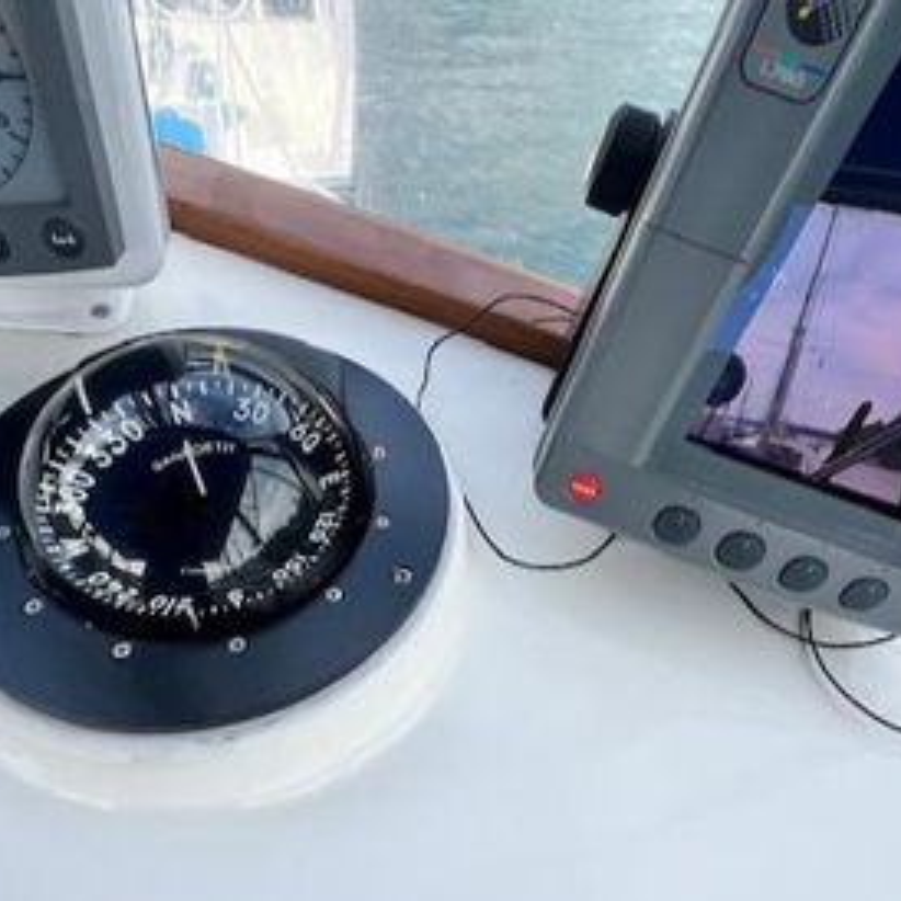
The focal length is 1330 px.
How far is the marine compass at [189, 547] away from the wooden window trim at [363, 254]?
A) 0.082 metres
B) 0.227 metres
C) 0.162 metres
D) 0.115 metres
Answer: C
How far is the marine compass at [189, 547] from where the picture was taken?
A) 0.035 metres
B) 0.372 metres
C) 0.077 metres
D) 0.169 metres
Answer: B
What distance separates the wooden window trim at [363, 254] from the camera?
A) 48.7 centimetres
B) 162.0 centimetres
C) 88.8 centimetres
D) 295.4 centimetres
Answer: A
